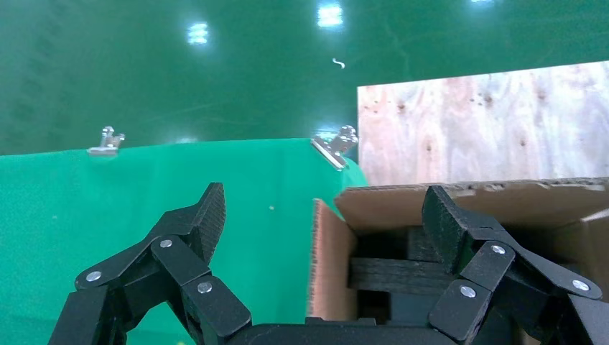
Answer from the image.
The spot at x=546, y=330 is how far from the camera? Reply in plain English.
Estimated at 9.1 cm.
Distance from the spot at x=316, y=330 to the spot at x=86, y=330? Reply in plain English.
Approximately 5.3 cm.
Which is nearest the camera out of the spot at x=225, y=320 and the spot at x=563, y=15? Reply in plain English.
Should be the spot at x=225, y=320.
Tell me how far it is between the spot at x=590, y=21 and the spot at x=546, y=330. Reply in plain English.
60.0 cm
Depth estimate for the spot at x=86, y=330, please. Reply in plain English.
It's 7.1 cm away.
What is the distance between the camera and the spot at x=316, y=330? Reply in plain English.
It's about 6.9 cm away.
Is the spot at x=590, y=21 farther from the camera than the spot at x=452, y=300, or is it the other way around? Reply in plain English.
The spot at x=590, y=21 is farther.
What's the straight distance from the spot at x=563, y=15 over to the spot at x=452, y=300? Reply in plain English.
approx 62.0 cm
